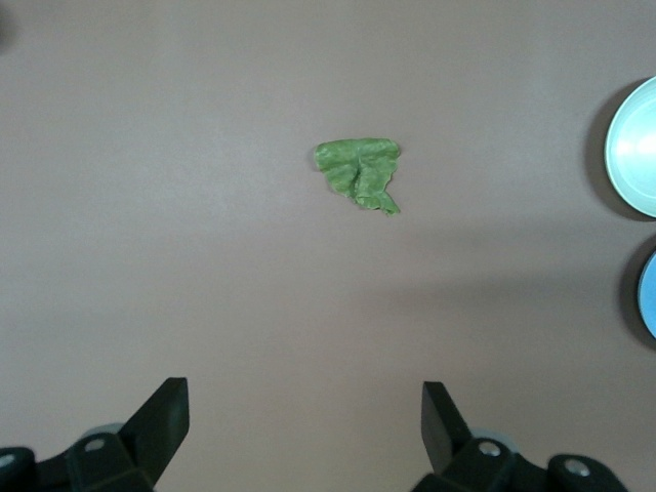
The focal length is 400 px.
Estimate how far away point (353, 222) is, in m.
0.581
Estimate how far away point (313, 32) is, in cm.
55.2
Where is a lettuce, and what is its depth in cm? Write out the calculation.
Pixel: (359, 172)
Edge pixels: (323, 175), (391, 176)
Apparent size = sqrt((391 - 323)**2 + (176 - 175)**2) = 68 px
Physical size ~ 9.8 cm
Depth = focal length * physical size / apparent size = 400 * 9.8 / 68 = 57.6 cm
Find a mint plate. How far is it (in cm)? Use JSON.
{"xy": [636, 150], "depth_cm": 54.5}
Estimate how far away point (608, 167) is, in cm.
53.1
